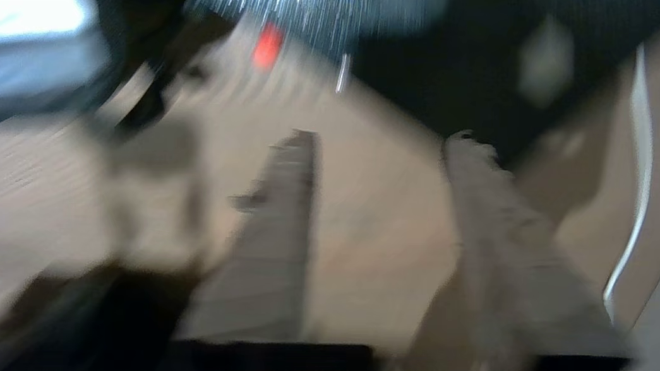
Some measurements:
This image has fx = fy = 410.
Comparing the surface at (189,79) with the surface at (616,277), the nearer to the camera is the surface at (189,79).
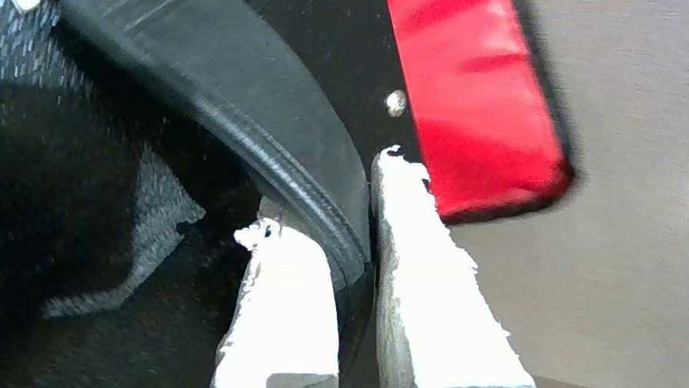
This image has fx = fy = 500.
Comparing the surface at (570,120) with the surface at (676,97), the nearer to the camera is the surface at (676,97).
